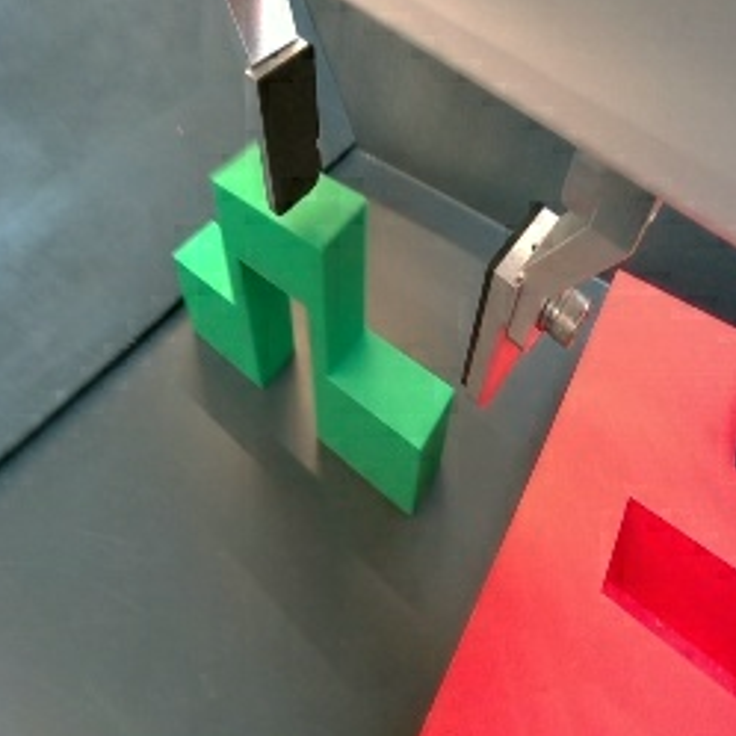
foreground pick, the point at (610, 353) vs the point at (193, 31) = The point at (610, 353)
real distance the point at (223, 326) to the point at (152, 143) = 11.3 cm
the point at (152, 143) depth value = 28.9 cm
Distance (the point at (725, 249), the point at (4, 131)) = 40.9 cm
